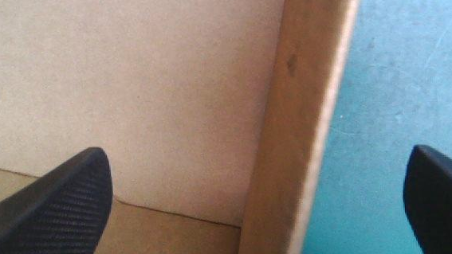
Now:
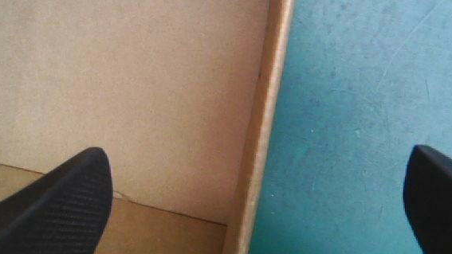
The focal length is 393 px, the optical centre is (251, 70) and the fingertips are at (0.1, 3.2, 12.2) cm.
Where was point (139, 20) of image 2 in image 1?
out of view
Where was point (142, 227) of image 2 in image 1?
[136, 229]
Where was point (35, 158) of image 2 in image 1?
[0, 154]
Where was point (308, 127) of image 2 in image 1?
[337, 112]
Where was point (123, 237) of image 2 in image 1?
[115, 240]
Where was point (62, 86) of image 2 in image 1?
[23, 66]
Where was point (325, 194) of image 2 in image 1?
[355, 189]
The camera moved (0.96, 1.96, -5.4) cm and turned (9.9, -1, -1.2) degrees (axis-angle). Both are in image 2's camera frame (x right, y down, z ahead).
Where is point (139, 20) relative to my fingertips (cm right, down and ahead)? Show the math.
Match in image 1: out of view, so can't triangulate
Depth by eye ≈ 24.2 cm
Right of the camera = (x - centre x) · depth / focal length = (139 - 251) · 24.2 / 393 = -6.9 cm
Down from the camera = (y - centre y) · depth / focal length = (20 - 70) · 24.2 / 393 = -3.1 cm
Offset = (right, down, depth) - fingertips = (-6.9, -3.1, 24.2) - (0.1, 3.2, 12.2) = (-7.0, -6.3, 12.0) cm
Between the fingers? no
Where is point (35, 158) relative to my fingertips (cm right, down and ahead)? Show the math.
Match in image 1: (0, 154)
Lens distortion: small
With the camera's turn undone = (0, 154) rotated by (-9.9, 1, 1.2) degrees = (-6, 221)
Disparity in y = 221 - 158 = 63 px
Pixels from centre = 221 - 70 = 151 px
Depth = (focal length · move down - pixels from centre · move ahead) / disparity = (393 · 1.96 - 151 · (-5.4)) / 63 = (770.28 - (-815.4)) / 63 = 1585.68 / 63 = 25.2 cm
Right of the camera ≈ -13.7 cm
Down from the camera ≈ 5.6 cm
Offset = (right, down, depth) - fingertips = (-13.7, 5.6, 25.2) - (0.1, 3.2, 12.2) = (-13.8, 2.4, 13.0) cm
Between the fingers? no
